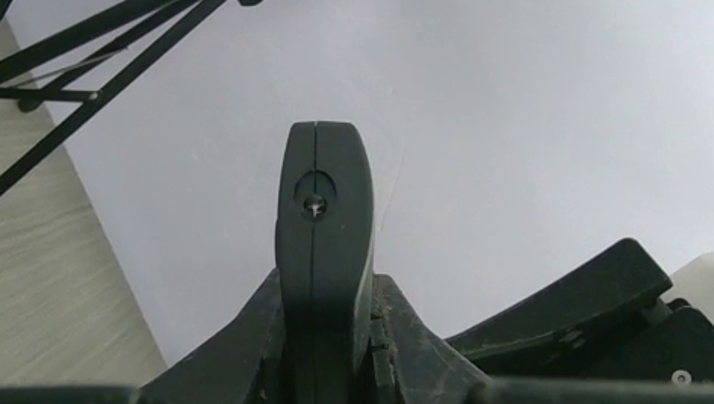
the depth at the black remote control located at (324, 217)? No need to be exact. 9 centimeters
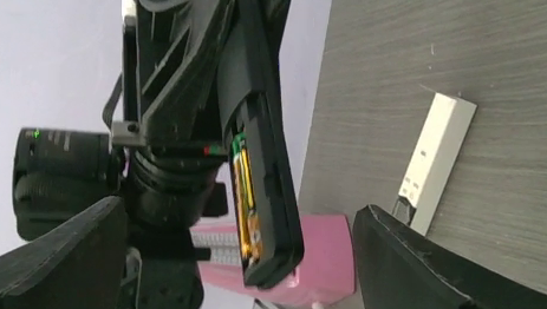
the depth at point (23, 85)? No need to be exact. 67 centimeters
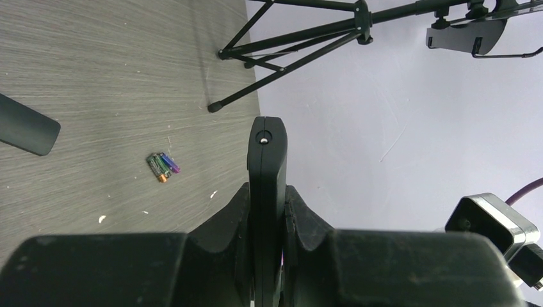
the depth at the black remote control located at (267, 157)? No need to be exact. 9 centimeters
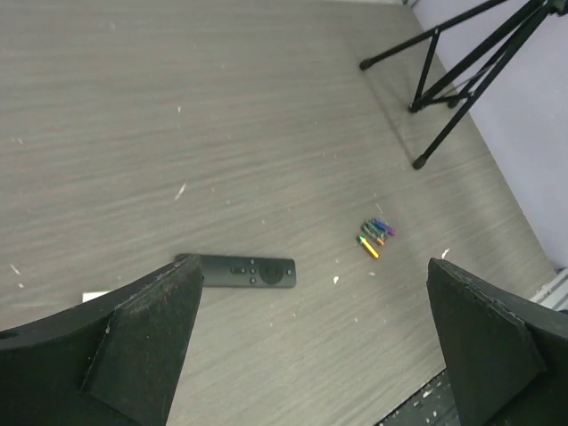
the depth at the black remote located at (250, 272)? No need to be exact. 49 centimeters
